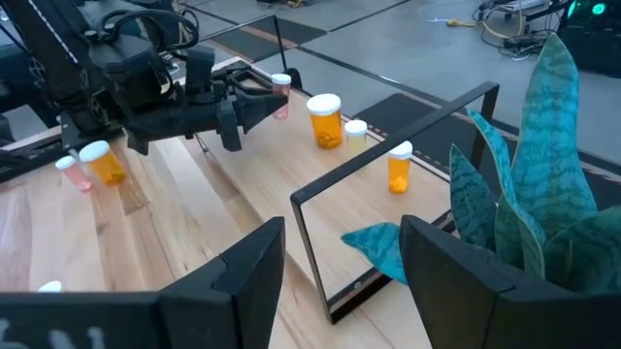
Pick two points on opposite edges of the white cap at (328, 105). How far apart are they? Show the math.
Actual size ≈ 4.4 cm
Endpoints: (307, 105), (340, 105)
Apparent size = 340 − 307 = 33 px
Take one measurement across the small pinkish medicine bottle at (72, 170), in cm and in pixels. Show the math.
Actual size ≈ 6.5 cm
Endpoints: (61, 159), (90, 188)
Apparent size = √((90 − 61)² + (188 − 159)²) = 41 px
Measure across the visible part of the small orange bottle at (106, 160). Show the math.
Actual size ≈ 4.0 cm
Endpoints: (95, 172), (113, 154)
Apparent size = √((113 − 95)² + (172 − 154)²) = 25 px
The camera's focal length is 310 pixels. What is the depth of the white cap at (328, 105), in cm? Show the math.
Distance from the camera = focal length × actual size ÷ apparent size = 310 × 4.4 ÷ 33 = 41.3 cm
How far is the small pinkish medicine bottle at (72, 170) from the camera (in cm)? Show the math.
Distance from the camera = focal length × actual size ÷ apparent size = 310 × 6.5 ÷ 41 = 49.1 cm
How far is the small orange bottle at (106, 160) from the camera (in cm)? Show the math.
Distance from the camera = focal length × actual size ÷ apparent size = 310 × 4.0 ÷ 25 = 49.6 cm
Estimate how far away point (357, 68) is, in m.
2.824
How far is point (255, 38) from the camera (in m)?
3.698
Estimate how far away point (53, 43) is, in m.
0.509
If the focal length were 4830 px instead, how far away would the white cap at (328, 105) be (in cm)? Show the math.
Distance from the camera = focal length × actual size ÷ apparent size = 4830 × 4.4 ÷ 33 = 644.0 cm
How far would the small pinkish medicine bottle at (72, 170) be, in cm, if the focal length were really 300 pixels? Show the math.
Distance from the camera = focal length × actual size ÷ apparent size = 300 × 6.5 ÷ 41 = 47.6 cm
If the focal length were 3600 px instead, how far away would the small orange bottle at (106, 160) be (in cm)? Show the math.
Distance from the camera = focal length × actual size ÷ apparent size = 3600 × 4.0 ÷ 25 = 576.0 cm
